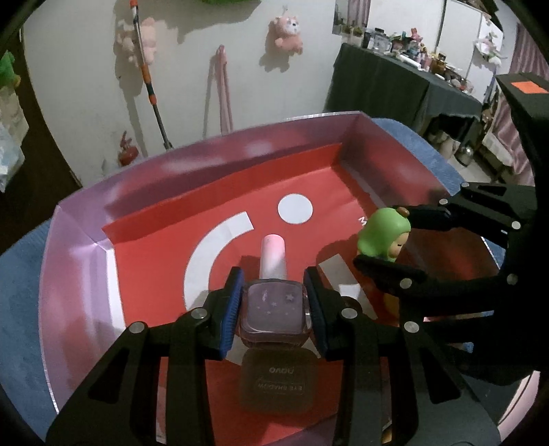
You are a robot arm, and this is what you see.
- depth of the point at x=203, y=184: 18.0cm.
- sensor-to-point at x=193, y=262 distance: 16.4cm.
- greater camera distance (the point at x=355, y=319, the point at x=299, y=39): The point at x=299, y=39.
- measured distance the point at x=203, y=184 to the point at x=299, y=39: 113.7cm.
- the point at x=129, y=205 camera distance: 15.8cm.
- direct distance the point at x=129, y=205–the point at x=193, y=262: 7.9cm.
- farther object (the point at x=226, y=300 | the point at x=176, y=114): The point at x=176, y=114.
